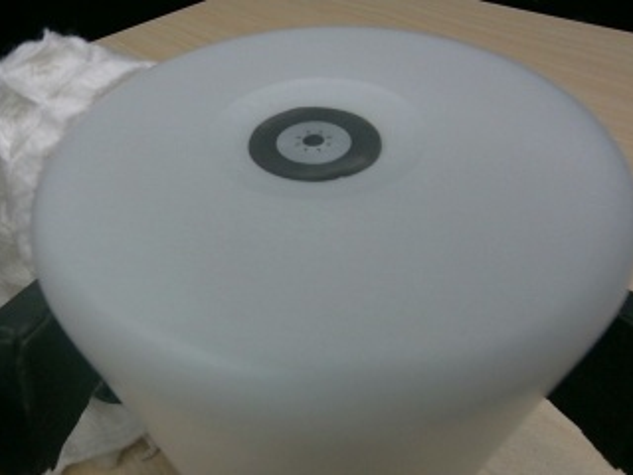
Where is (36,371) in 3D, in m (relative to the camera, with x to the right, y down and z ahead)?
(-0.039, 0.019, 0.057)

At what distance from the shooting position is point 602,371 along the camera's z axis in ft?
0.232

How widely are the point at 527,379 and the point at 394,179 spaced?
0.079 ft

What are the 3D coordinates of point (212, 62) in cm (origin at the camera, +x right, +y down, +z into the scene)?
(-1.7, -2.8, 6.7)

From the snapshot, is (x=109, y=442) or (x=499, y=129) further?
(x=109, y=442)

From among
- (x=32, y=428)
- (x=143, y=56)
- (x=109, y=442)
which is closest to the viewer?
(x=32, y=428)

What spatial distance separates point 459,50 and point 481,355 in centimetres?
5.1

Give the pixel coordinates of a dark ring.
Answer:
(313,145)

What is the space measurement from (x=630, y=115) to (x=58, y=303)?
0.338m

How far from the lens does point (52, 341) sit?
0.060 metres

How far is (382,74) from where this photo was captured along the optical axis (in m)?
0.065

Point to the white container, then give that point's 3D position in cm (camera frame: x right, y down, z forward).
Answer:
[333,287], at (0.1, 0.5, 4.1)

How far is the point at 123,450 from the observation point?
0.461ft

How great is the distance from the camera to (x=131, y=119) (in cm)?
5.8

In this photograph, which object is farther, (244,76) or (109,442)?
(109,442)

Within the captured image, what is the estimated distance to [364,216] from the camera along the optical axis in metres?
0.046

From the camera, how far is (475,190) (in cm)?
4.9

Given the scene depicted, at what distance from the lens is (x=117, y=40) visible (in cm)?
39.3

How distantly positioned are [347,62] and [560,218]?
4.2 cm
